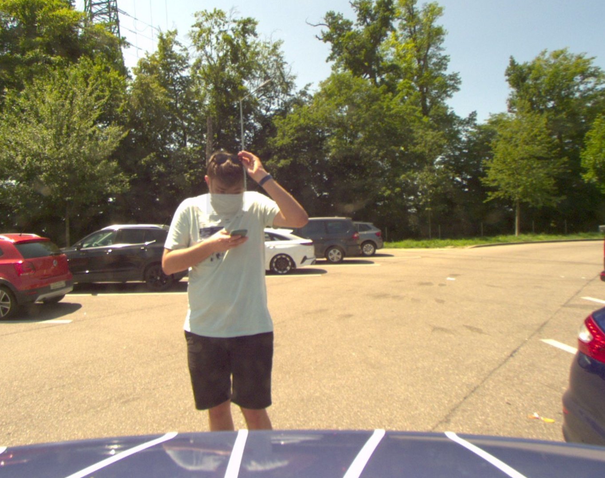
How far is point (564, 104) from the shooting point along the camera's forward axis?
1597 inches

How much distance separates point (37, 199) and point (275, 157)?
591 inches

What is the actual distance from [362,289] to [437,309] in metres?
2.23

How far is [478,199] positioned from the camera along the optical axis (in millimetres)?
36302

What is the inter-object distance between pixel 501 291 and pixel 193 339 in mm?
9245

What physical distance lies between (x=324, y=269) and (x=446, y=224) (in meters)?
26.5

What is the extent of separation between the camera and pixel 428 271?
13.4 meters

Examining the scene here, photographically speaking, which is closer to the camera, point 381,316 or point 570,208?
point 381,316

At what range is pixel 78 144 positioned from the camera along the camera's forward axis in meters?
15.8

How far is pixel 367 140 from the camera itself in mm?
32110

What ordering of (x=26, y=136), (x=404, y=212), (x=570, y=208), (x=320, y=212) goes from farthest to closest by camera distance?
(x=570, y=208) > (x=404, y=212) > (x=320, y=212) > (x=26, y=136)

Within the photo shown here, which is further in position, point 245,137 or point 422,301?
point 245,137

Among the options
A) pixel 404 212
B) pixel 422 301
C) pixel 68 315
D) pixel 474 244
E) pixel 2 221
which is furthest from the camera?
pixel 404 212

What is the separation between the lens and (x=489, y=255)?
18.8 metres

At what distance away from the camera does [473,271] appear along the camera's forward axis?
1345 cm

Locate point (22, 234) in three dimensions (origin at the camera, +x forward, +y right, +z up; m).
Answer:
(18.62, -14.23, 0.21)

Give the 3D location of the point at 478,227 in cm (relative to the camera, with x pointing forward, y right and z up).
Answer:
(3736, 1473, 109)

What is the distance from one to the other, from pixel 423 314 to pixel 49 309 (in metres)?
7.20

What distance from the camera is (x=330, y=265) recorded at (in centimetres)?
1498

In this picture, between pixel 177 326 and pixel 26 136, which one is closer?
pixel 177 326

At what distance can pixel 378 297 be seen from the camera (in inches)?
355

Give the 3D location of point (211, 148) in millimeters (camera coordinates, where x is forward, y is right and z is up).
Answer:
(24885, -5890, 5725)

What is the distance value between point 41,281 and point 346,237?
34.1 feet
